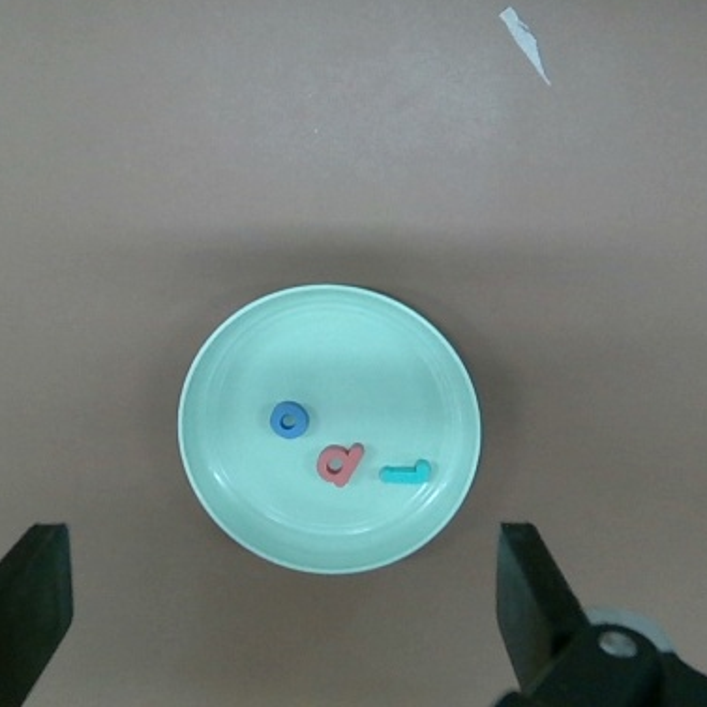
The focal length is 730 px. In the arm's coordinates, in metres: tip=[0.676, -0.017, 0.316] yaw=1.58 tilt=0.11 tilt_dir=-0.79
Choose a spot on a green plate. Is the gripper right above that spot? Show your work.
Green plate: pixel (377, 383)
Going straight down, the gripper lands at: (356, 276)
Offset right in the picture ≈ 0.013 m
Offset up in the picture ≈ -0.071 m
Picture right, in the arm's axes = (cos(yaw), sin(yaw)) = (cos(1.58), sin(1.58)) = (-0.009, 1.000)
Picture up, in the arm's axes = (-sin(yaw), cos(yaw)) = (-1.000, -0.009)
Move = offset right × picture right + offset up × picture up = 0.013 × (-0.009, 1.000) + (-0.071) × (-1.000, -0.009) = (0.071, 0.014) m
Target = tip + move = (0.676, -0.017) + (0.071, 0.014) = (0.747, -0.003) m
Length of the move = √(0.071² + 0.014²) = 0.072 m
Lined up (within 0.02 m)? 0.072 ≥ 0.02, so no
